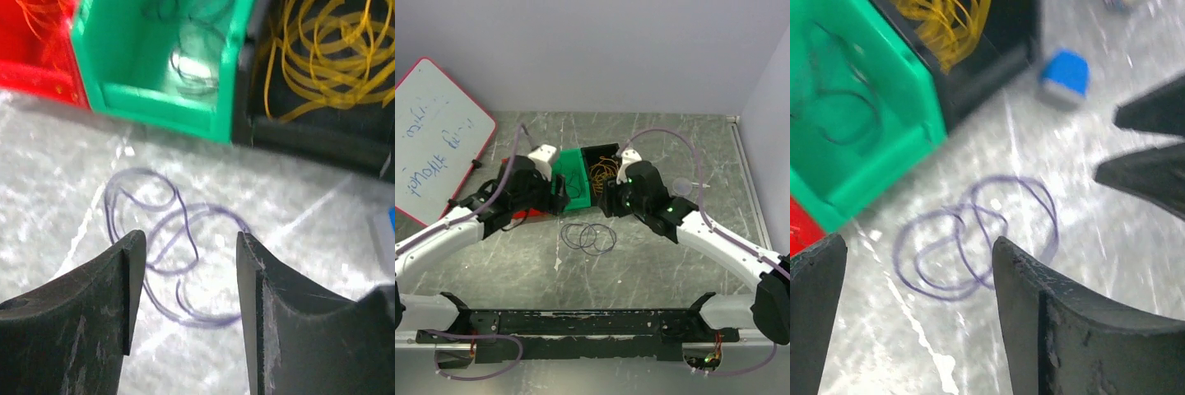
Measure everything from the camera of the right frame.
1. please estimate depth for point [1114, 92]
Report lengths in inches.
15.7
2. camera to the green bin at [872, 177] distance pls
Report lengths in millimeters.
250
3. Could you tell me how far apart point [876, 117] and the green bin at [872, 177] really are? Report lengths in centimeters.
7.2
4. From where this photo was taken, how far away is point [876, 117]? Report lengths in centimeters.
29.6
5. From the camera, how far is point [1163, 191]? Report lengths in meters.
0.175
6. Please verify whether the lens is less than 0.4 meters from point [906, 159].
Yes
